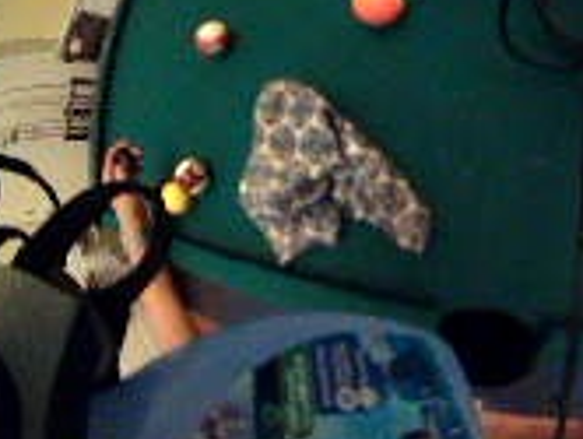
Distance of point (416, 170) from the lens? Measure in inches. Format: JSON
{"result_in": 10.9}
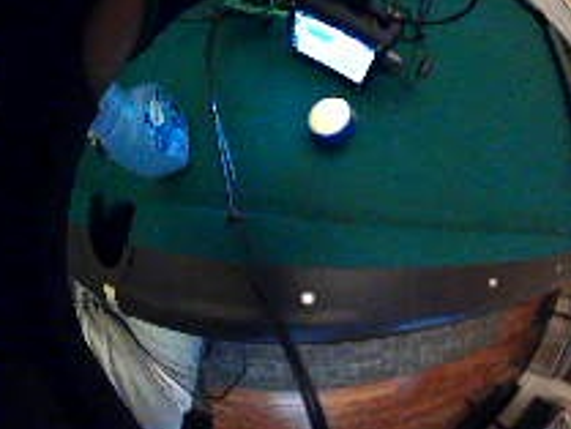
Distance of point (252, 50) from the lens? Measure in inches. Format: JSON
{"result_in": 11.3}
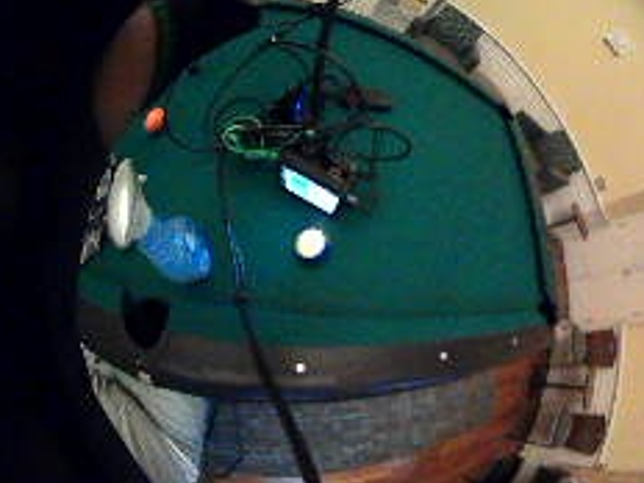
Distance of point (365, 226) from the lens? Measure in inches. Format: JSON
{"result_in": 17.4}
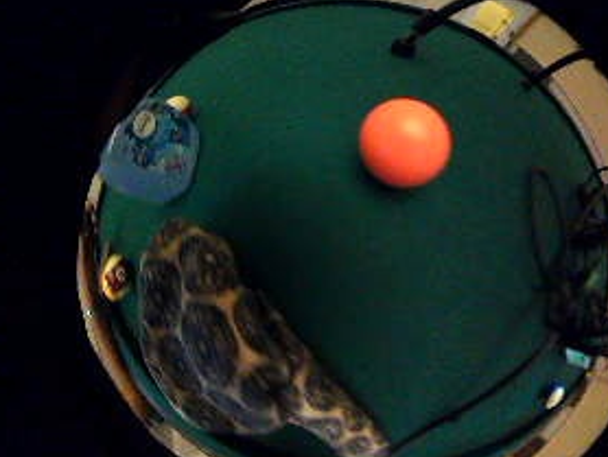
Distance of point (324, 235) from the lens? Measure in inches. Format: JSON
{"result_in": 5.2}
